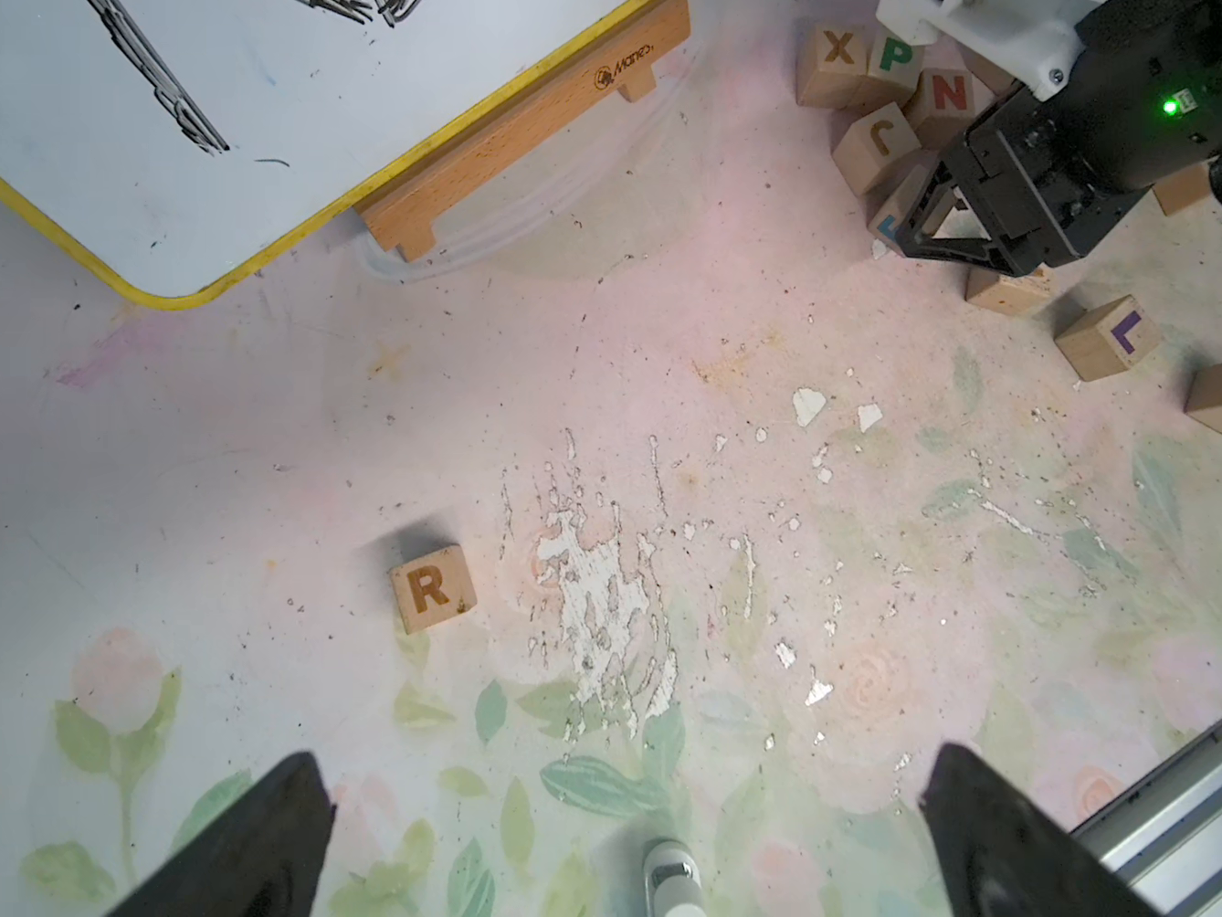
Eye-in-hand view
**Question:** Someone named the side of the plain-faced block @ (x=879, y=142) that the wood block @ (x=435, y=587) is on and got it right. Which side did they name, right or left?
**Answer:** left

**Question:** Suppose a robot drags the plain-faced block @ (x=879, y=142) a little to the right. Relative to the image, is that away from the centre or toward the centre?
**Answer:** away from the centre

